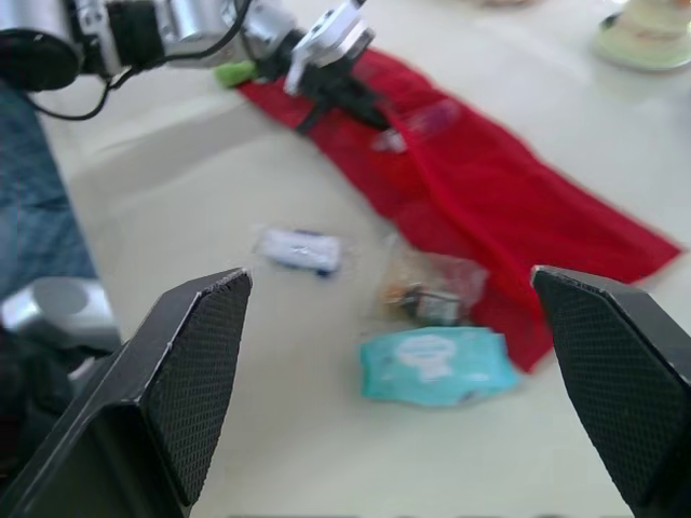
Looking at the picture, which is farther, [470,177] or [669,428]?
[470,177]

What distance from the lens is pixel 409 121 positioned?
1.407 feet

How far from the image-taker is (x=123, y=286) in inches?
14.31

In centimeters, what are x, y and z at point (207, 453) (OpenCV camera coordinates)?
(-2.4, 3.4, 7.3)

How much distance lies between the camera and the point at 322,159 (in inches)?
17.27

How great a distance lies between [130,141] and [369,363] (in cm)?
38.3

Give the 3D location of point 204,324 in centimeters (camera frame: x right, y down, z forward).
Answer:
(-2.5, 1.1, 7.3)

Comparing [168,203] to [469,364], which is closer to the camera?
[469,364]

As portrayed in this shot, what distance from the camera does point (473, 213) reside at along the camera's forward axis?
373 millimetres

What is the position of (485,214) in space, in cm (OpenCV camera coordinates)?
(12.4, -4.1, 37.4)

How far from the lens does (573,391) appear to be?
0.281 feet

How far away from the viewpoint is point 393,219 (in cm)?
38.3

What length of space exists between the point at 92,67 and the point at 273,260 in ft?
0.787

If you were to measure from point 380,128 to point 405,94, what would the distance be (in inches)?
2.97

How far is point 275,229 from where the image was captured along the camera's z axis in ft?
1.261

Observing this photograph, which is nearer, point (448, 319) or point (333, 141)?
point (448, 319)

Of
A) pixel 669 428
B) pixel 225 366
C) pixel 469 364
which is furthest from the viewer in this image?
pixel 469 364

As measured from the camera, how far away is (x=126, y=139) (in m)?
0.479

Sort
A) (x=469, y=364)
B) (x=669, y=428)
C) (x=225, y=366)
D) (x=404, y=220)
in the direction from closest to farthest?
(x=669, y=428), (x=225, y=366), (x=469, y=364), (x=404, y=220)

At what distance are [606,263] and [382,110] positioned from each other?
0.243 meters

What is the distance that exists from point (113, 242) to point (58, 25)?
18.3cm

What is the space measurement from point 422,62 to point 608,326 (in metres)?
0.525

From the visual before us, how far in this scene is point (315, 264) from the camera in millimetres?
359
